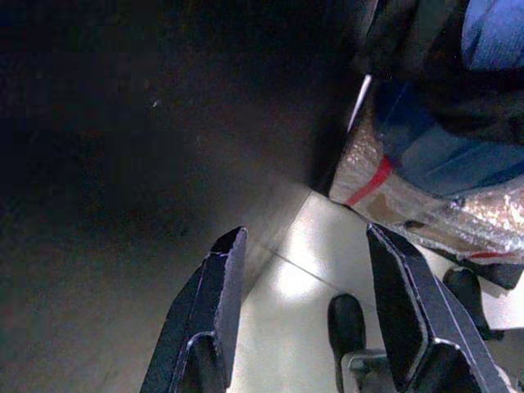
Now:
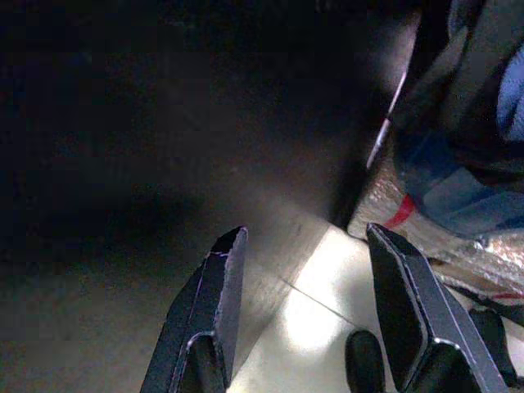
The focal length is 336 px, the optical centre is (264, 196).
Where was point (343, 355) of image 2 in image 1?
[326, 318]
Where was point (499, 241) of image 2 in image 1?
[475, 201]
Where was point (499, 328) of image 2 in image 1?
[474, 288]
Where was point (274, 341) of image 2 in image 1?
[258, 307]
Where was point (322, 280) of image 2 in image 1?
[305, 246]
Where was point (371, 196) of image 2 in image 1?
[348, 159]
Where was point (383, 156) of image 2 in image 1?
[361, 117]
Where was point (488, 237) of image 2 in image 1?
[464, 196]
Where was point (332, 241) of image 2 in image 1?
[313, 207]
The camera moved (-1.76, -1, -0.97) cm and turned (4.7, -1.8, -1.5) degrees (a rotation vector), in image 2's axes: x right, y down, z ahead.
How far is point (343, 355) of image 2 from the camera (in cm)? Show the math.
In image 1: (326, 318)
Lens distortion: small
Without the rotation = (326, 318) rotated by (-4.7, 1.8, 1.5) degrees = (336, 353)
Disparity in x = 336 − 343 = -7 px, too small to triangulate
Estimated depth ≈ 62.2 cm
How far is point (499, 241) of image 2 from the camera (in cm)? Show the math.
In image 1: (475, 201)
Lens distortion: small
Without the rotation = (475, 201) rotated by (-4.7, 1.8, 1.5) degrees = (491, 235)
Disparity in x = 491 − 499 = -8 px, too small to triangulate
Estimated depth ≈ 41.8 cm
